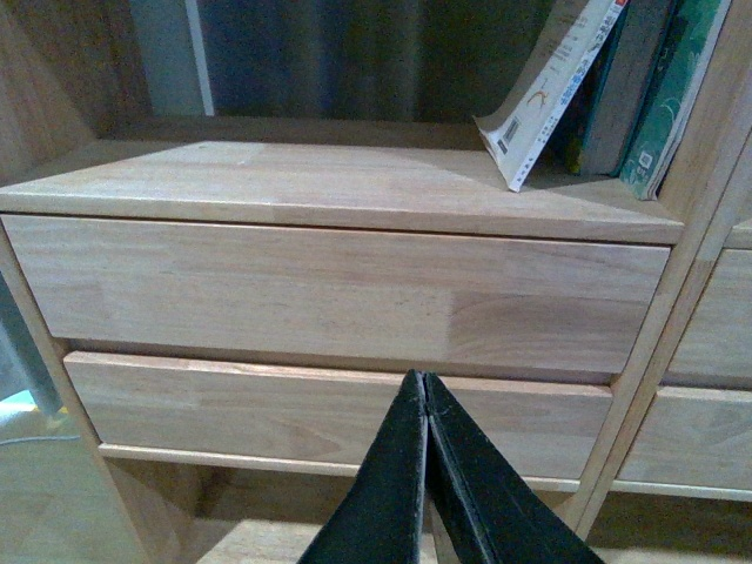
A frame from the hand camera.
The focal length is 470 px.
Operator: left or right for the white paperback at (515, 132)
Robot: right
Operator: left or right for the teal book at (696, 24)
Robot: right
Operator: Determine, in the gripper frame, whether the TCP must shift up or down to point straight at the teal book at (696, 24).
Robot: up
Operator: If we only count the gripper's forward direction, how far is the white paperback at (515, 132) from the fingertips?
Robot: 37.0 cm
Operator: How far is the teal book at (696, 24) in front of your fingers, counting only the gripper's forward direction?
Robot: 31.2 cm
